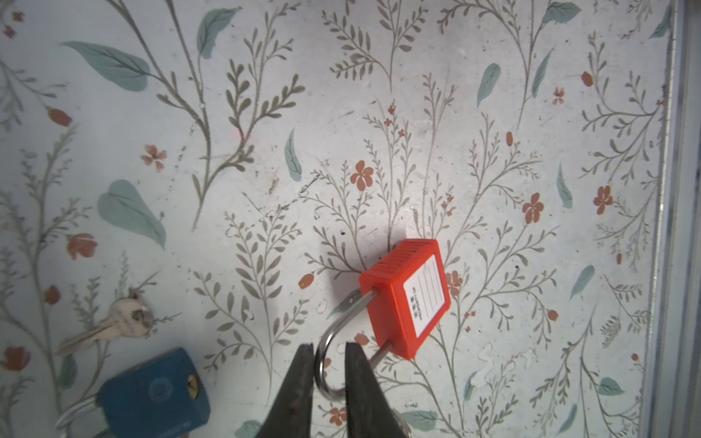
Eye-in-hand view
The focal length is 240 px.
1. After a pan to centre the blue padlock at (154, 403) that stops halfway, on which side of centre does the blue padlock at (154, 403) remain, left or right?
left
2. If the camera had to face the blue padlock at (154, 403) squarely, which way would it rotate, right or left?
left
